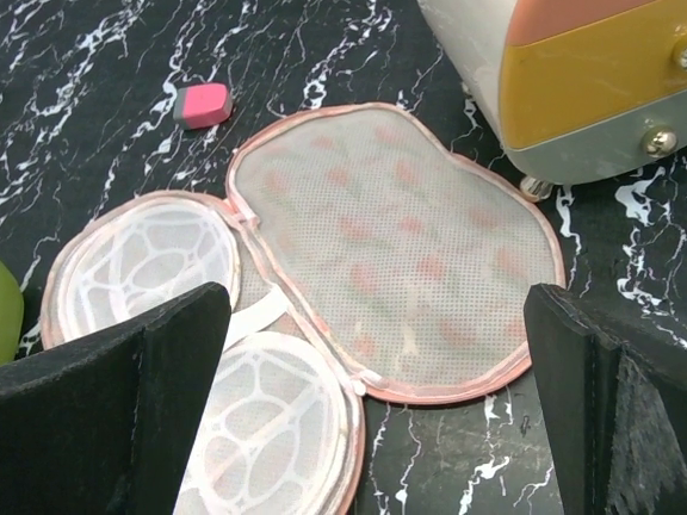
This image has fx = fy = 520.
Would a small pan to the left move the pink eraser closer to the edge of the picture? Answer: no
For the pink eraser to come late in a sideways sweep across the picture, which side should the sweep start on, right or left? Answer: right
